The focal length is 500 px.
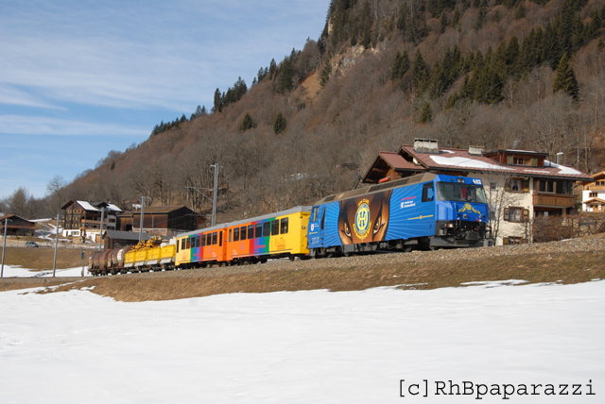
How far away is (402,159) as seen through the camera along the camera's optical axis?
46344mm

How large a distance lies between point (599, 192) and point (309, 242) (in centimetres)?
5426

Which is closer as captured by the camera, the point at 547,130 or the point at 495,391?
the point at 495,391

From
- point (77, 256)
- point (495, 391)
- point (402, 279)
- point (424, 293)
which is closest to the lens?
point (495, 391)

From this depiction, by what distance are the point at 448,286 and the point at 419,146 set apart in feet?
109

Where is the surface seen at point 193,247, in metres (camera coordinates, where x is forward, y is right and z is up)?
(39.34, -8.58, -3.60)

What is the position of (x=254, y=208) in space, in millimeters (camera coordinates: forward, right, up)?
(69562, -6632, -854)

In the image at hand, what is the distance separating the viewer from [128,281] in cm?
3291

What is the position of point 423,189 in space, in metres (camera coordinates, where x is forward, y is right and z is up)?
(20.31, 4.93, 0.52)

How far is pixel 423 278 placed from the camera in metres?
15.3

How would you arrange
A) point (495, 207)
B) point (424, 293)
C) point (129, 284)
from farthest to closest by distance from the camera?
point (495, 207) → point (129, 284) → point (424, 293)

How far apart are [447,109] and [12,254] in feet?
236

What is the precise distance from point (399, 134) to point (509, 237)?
33486 mm

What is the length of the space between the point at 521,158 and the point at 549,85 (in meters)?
41.3

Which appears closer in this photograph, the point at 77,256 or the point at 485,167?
the point at 485,167

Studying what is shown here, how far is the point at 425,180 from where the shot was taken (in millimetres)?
20328

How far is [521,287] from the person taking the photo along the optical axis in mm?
11500

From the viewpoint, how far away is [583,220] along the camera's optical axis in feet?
90.8

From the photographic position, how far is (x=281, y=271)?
22.9 m

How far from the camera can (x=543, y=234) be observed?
2908 centimetres

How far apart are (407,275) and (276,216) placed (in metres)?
14.4

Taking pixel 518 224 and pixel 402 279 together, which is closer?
pixel 402 279

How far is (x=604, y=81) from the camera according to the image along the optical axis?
71688 mm
